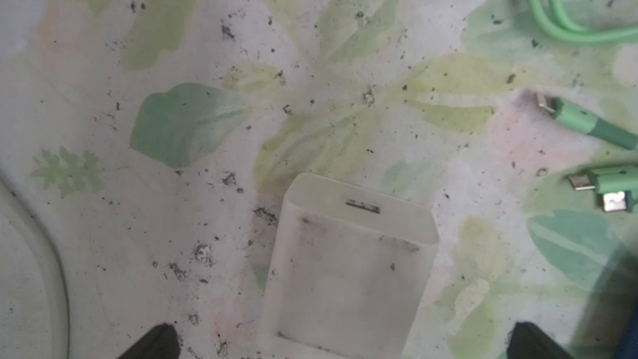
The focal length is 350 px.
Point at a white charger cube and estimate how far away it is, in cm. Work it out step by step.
Location: (356, 246)
Opposite edges: (272, 258), (420, 300)
Size in the image = √((420 − 272)² + (300 − 258)²) = 154 px
Actual size ≈ 5.1 cm
Depth = focal length × actual size / size in the image = 350 × 5.1 / 154 = 11.6 cm
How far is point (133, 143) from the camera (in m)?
0.15
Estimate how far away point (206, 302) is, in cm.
16.1
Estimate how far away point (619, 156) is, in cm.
12.5
